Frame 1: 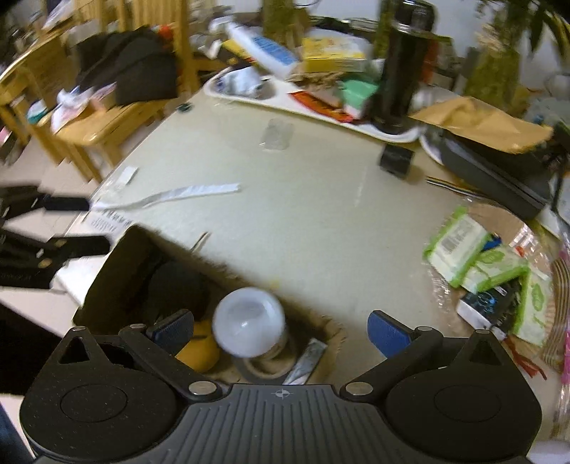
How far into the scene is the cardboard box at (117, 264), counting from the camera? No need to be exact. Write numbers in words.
Twenty-four centimetres.
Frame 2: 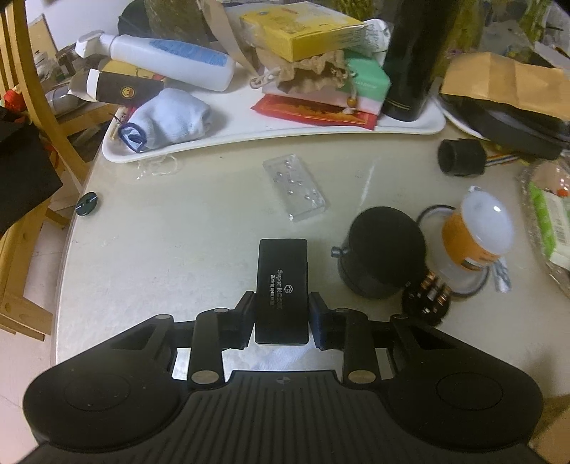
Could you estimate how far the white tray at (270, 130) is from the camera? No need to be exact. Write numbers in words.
Twenty-six centimetres.
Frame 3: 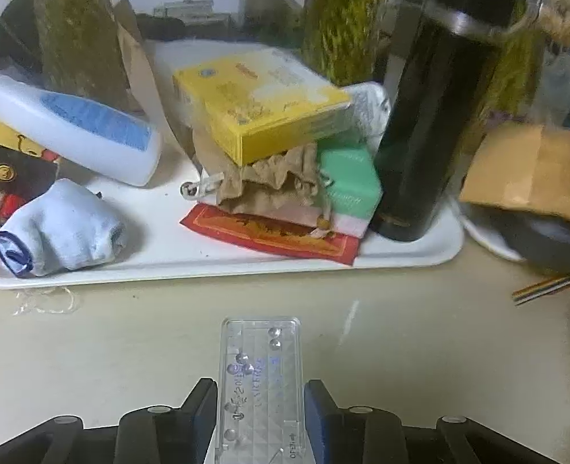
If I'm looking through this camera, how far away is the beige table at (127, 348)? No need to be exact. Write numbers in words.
Twenty-six centimetres.
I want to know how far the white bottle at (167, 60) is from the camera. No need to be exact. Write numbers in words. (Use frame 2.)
Twenty-four centimetres.
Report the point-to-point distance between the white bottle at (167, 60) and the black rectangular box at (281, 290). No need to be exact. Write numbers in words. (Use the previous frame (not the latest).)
Twenty-nine centimetres.
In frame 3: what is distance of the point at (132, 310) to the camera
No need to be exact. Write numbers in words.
Twenty-eight centimetres.
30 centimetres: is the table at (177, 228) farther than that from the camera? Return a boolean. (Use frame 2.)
False
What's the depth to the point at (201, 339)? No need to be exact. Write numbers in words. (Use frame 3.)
Twenty-seven centimetres.
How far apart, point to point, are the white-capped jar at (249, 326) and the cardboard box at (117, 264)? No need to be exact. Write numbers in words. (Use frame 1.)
Sixteen centimetres.
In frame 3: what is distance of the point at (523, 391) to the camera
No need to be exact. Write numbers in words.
Twenty-seven centimetres.
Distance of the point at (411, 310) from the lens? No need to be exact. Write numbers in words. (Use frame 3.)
Thirty-one centimetres.
